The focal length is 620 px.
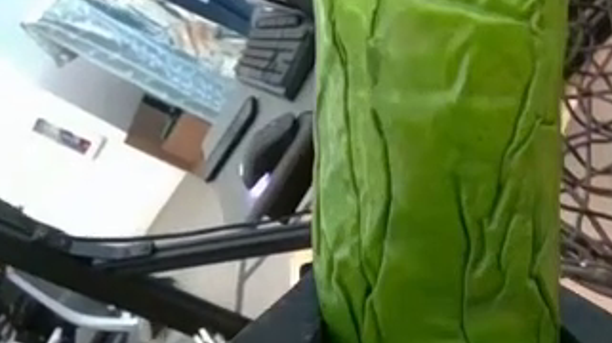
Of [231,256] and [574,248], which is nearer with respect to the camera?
[574,248]

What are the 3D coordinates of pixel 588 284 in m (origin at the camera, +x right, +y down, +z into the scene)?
(0.125, 0.050, 0.260)

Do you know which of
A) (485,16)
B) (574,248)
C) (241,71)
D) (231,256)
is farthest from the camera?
(241,71)

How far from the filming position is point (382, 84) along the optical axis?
0.238ft

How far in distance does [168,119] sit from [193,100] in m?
0.628

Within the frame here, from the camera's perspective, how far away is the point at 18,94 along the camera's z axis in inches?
200.76

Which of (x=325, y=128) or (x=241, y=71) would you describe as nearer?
(x=325, y=128)

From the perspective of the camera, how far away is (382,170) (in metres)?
0.075

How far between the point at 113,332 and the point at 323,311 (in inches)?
135.10

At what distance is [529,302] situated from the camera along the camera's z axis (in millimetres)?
75

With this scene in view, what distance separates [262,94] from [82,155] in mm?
4649

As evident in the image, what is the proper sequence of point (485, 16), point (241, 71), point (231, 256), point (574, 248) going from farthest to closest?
point (241, 71)
point (231, 256)
point (574, 248)
point (485, 16)

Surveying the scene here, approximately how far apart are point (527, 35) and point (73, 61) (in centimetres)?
544.4

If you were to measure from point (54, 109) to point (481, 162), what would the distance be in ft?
18.062

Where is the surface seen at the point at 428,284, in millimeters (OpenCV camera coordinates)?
(15, 14, 76)

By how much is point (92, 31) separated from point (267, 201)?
4.496m

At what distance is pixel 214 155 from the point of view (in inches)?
46.92

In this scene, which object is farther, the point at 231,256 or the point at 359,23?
the point at 231,256

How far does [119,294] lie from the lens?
639 mm

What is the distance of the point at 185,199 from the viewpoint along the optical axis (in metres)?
5.395

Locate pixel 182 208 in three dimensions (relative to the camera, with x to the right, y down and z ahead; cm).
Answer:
(-101.5, 31.4, 531.1)

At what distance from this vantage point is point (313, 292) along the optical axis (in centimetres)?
9.0

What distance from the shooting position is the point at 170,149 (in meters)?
5.682
